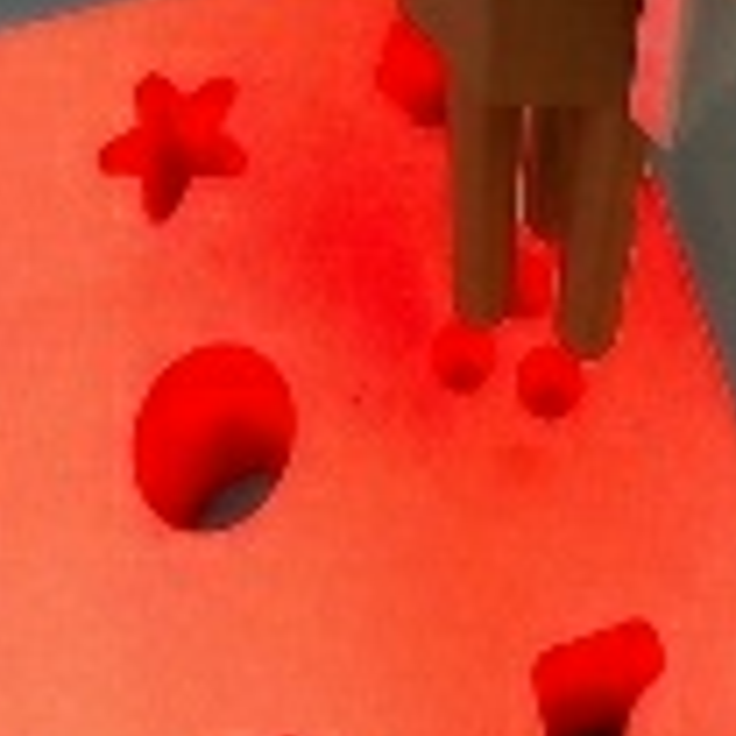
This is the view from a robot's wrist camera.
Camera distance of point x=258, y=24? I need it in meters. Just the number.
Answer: 0.296
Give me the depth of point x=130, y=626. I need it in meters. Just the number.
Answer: 0.236
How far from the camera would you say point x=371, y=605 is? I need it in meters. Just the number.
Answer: 0.233
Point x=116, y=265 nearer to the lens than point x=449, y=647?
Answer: no
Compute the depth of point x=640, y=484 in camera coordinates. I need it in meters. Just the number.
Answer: 0.236
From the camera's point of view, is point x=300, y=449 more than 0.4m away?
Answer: no
